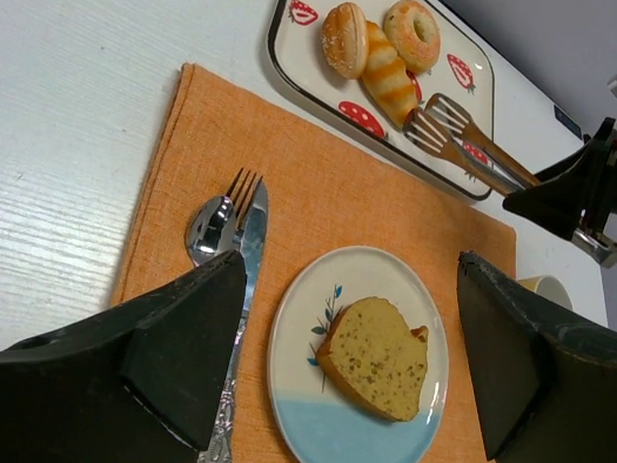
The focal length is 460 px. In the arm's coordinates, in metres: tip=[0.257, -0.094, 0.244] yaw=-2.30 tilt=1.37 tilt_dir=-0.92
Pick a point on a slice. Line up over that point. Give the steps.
Slice: at (370, 355)
Spot straight below the gripper: (129, 333)
Offset right in the image ≈ 0.183 m
Offset up in the image ≈ -0.002 m
Image right, in the arm's axes = (cos(yaw), sin(yaw)) = (cos(-2.30), sin(-2.30)) = (-0.666, -0.746)
Image up, in the arm's axes = (-sin(yaw), cos(yaw)) = (0.746, -0.666)
Move = offset right × image right + offset up × image up = 0.183 × (-0.666, -0.746) + (-0.002) × (0.746, -0.666) = (-0.123, -0.135) m
New position = tip + move = (0.257, -0.094) + (-0.123, -0.135) = (0.134, -0.229) m
Distance to move = √((-0.123)² + (-0.135)²) = 0.183 m
Already lined up (within 0.02 m)? 0.183 ≥ 0.02, so no
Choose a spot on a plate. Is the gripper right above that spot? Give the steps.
Plate: at (353, 449)
Spot straight below the gripper: (129, 333)
Offset right in the image ≈ 0.187 m
Offset up in the image ≈ -0.076 m
Image right, in the arm's axes = (cos(yaw), sin(yaw)) = (cos(-2.30), sin(-2.30)) = (-0.666, -0.746)
Image up, in the arm's axes = (-sin(yaw), cos(yaw)) = (0.746, -0.666)
Move = offset right × image right + offset up × image up = 0.187 × (-0.666, -0.746) + (-0.076) × (0.746, -0.666) = (-0.181, -0.089) m
New position = tip + move = (0.257, -0.094) + (-0.181, -0.089) = (0.076, -0.183) m
Distance to move = √((-0.181)² + (-0.089)²) = 0.202 m
Lined up (within 0.02 m)? 0.202 ≥ 0.02, so no
